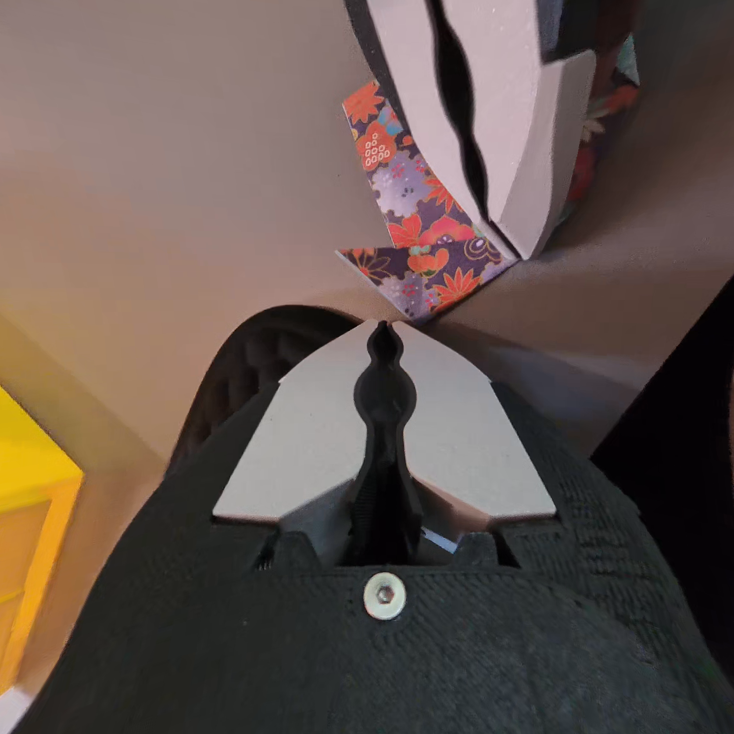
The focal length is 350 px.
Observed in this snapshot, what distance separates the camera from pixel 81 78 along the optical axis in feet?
0.746

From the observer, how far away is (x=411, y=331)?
0.117 metres

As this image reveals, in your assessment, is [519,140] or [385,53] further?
[385,53]

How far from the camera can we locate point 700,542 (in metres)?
0.135

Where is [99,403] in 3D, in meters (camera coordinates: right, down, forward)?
(-0.165, 0.023, 0.231)

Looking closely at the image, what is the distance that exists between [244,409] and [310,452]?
2.3 centimetres

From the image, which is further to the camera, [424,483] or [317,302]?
[317,302]

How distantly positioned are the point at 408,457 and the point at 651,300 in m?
0.099

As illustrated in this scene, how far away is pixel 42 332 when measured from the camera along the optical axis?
0.254 m

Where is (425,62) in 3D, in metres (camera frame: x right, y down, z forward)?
(0.017, -0.088, 0.098)

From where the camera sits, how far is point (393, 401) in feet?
0.429

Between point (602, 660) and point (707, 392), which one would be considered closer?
point (602, 660)

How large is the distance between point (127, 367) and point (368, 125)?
0.190 metres

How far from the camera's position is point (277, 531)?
0.211 feet

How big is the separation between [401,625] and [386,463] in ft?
0.270

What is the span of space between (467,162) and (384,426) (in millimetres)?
92

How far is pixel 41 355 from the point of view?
256 millimetres

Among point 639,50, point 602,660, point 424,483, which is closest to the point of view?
point 602,660

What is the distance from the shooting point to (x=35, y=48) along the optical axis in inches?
9.69

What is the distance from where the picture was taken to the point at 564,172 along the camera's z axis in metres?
0.090

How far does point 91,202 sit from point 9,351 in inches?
5.25

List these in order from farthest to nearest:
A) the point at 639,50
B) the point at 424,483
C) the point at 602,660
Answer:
the point at 639,50 > the point at 424,483 > the point at 602,660

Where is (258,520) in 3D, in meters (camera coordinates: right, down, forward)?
(-0.019, 0.027, 0.065)
